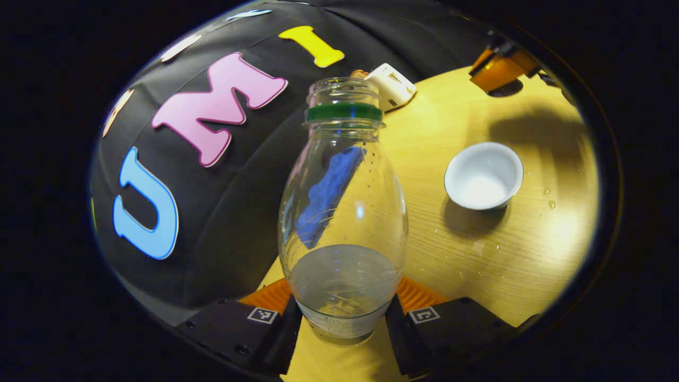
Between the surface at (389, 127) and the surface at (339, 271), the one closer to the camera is the surface at (339, 271).
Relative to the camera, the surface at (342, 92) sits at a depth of six centimetres.
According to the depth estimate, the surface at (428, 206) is twenty-one centimetres from the camera.
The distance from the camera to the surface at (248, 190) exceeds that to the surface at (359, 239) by thirty-seven centimetres.
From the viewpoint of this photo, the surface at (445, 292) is twelve centimetres away.
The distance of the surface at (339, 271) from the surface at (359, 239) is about two centimetres.
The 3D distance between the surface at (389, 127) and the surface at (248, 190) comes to forty-six centimetres.
